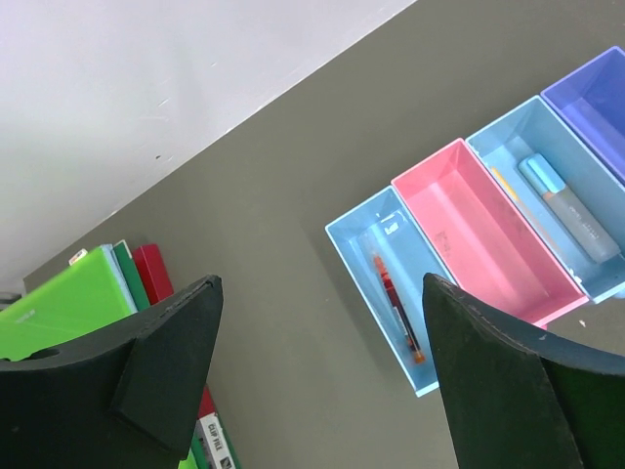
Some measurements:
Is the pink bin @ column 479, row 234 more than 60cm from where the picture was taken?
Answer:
no
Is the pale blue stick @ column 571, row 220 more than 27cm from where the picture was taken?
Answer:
yes
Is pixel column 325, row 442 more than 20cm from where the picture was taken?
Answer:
yes
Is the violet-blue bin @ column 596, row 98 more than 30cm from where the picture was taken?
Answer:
yes
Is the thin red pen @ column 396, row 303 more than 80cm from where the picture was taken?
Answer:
no
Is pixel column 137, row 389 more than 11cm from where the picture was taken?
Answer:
no
